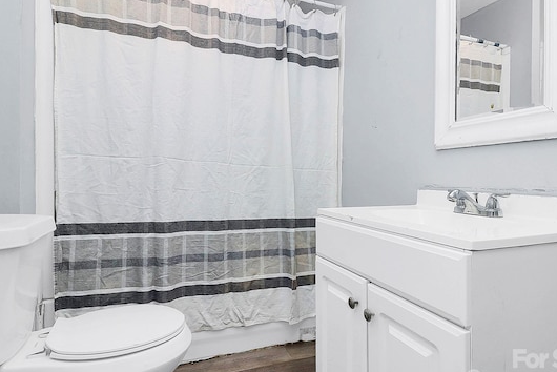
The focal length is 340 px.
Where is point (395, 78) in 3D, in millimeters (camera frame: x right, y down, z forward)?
(551, -506, 1582)

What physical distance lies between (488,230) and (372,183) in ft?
3.15

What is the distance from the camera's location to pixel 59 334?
44.2 inches

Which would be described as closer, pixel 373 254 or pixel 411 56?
pixel 373 254

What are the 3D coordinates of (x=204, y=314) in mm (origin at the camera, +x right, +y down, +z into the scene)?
(-382, 666, 1759)

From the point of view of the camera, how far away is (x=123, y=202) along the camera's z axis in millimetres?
1616

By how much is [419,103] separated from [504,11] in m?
0.42

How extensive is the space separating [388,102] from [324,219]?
2.48ft

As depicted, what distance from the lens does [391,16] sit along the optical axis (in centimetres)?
161

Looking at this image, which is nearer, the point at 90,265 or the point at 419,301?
the point at 419,301

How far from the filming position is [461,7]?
4.05 ft

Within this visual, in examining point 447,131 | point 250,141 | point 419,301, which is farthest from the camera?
point 250,141

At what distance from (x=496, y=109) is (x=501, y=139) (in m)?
0.11

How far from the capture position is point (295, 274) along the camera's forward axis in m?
1.94

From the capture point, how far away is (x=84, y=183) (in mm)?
1550

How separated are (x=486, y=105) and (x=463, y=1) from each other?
1.33 ft

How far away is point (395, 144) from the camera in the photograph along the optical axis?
5.22 feet

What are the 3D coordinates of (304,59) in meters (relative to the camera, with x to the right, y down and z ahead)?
(0.15, -0.73, 1.96)

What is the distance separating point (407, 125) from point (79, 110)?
4.83ft

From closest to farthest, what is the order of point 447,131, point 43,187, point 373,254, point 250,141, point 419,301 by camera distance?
point 419,301
point 373,254
point 447,131
point 43,187
point 250,141

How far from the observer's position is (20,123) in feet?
4.72

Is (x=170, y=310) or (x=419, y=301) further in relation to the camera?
(x=170, y=310)

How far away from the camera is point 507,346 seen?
0.70 m
